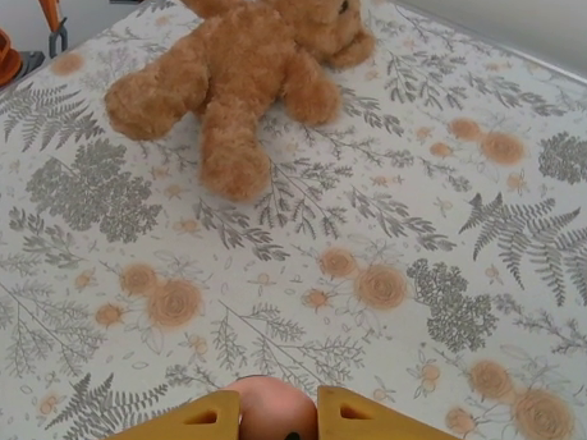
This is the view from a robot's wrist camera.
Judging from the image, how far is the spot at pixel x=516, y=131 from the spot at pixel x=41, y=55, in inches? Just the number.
24.0

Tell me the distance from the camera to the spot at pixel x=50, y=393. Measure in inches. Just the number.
15.1

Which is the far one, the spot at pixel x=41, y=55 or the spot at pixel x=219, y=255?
spot at pixel x=41, y=55

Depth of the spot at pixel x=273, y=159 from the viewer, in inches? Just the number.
19.9

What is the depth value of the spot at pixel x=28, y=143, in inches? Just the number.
21.2

